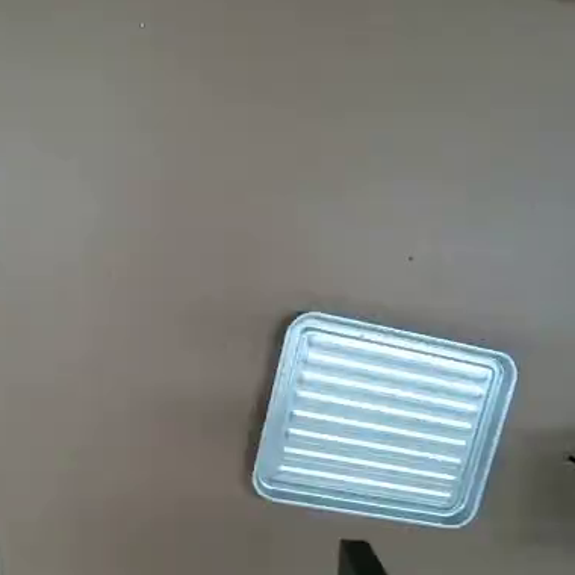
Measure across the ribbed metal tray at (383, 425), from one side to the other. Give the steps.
Actual size ≈ 19.7 cm
Edges: (365, 513), (405, 332)
Size in pixels = √((405 − 365)² + (513 − 332)²) = 185 px
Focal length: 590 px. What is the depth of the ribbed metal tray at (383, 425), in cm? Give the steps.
Distance from the camera = focal length × actual size / size in pixels = 590 × 19.7 / 185 = 62.8 cm
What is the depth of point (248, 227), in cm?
56.5
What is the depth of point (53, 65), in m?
0.518
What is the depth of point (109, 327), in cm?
56.6
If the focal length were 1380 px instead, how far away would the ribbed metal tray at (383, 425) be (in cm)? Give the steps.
Distance from the camera = focal length × actual size / size in pixels = 1380 × 19.7 / 185 = 147.0 cm
